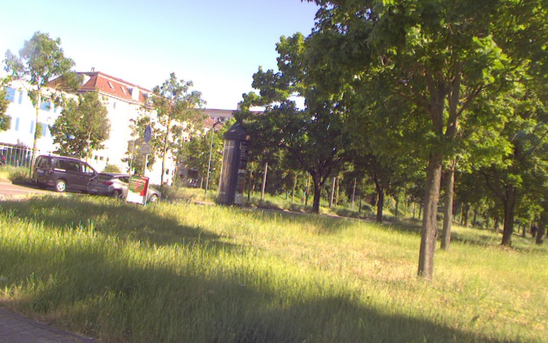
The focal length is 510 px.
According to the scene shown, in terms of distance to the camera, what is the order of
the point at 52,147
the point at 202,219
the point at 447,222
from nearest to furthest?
the point at 202,219
the point at 447,222
the point at 52,147

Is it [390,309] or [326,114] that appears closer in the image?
[390,309]

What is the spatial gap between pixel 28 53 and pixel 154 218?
733 inches

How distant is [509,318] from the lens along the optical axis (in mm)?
7828

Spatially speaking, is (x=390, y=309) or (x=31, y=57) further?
(x=31, y=57)

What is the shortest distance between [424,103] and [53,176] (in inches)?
841

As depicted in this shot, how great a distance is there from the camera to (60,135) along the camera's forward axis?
189 ft

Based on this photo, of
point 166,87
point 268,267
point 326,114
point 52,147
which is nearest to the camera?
point 268,267

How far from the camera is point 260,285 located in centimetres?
623

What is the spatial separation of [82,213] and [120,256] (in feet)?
19.6

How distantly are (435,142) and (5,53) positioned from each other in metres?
25.8

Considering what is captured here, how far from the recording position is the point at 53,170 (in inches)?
1007

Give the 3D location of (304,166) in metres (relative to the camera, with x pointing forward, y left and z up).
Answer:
(31.24, -1.83, 0.25)

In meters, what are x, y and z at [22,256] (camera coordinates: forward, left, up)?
(6.08, 3.14, -1.02)

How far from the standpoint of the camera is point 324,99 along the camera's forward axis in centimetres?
1040

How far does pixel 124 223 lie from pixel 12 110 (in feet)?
193

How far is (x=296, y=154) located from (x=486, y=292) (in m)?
22.9

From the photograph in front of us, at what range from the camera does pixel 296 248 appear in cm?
1307

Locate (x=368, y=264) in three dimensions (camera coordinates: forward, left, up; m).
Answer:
(11.99, -2.21, -2.10)

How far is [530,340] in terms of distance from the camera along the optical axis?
6399 millimetres

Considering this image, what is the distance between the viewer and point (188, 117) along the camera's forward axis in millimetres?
37326

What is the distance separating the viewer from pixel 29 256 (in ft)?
19.3

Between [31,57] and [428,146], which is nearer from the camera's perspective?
[428,146]
